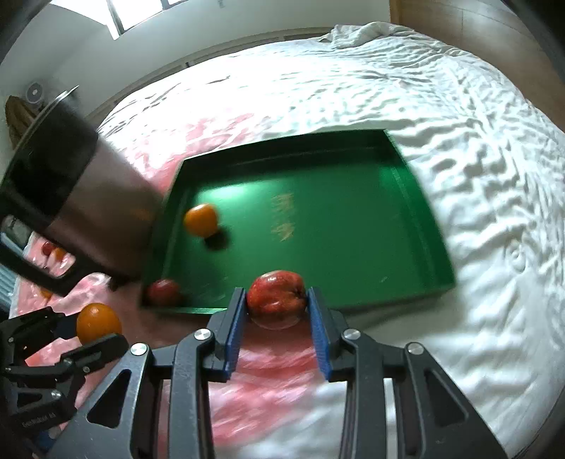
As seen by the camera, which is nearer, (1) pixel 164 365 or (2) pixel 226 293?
(1) pixel 164 365

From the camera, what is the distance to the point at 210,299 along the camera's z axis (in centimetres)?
20.5

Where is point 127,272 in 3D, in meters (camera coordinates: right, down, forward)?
(-0.189, 0.045, 0.227)

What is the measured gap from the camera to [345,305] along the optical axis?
15.2cm

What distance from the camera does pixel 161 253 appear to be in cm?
23.2

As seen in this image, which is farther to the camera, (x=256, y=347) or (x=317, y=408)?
(x=256, y=347)

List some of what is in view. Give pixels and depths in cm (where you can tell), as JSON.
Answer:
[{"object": "black handle", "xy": [75, 274]}, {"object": "shiny red apple", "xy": [276, 298], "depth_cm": 10.6}]

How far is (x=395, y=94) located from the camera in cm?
33.6

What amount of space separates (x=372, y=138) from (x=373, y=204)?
106 millimetres

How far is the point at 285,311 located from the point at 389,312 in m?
0.112

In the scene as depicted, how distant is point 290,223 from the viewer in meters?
0.234

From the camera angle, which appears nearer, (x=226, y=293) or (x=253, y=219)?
(x=226, y=293)

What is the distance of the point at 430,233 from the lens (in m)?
0.177

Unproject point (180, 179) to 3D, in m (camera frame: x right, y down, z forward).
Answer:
(-0.138, -0.083, 0.286)

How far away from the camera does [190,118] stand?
416 millimetres

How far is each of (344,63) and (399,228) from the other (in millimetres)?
616

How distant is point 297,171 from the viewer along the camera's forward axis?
272 millimetres
